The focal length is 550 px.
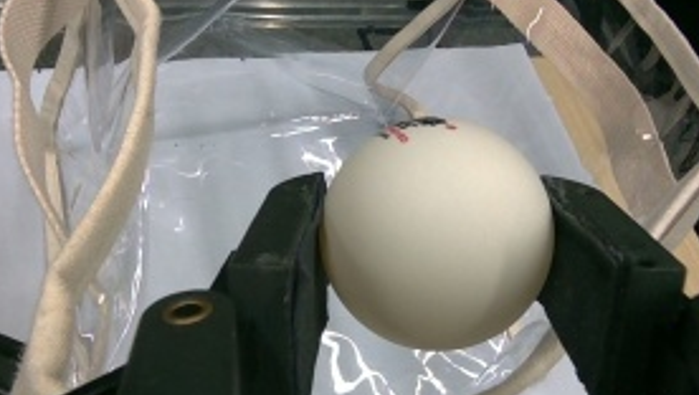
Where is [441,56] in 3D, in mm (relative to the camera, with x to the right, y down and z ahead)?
(76, -115, 445)

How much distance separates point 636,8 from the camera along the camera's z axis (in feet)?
0.819

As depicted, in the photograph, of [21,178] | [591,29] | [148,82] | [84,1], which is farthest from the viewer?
[21,178]

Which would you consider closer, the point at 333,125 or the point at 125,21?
the point at 125,21

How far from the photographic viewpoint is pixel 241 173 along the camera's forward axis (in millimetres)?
356

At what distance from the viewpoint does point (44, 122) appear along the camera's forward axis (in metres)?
0.304

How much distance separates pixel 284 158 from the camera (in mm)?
368

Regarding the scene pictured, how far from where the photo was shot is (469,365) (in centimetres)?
32.7

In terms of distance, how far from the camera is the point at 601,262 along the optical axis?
7.1cm

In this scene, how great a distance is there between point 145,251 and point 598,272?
11.37 inches

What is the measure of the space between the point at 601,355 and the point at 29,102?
0.552 feet

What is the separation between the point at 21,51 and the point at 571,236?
17.7cm

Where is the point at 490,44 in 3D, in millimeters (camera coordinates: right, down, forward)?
(122, -132, 464)

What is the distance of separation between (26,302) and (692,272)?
45.7cm

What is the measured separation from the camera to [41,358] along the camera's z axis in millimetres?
80

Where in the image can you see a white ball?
[436,231]

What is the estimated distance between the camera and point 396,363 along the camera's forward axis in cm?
31.9

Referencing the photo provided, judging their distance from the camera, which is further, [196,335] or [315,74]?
[315,74]
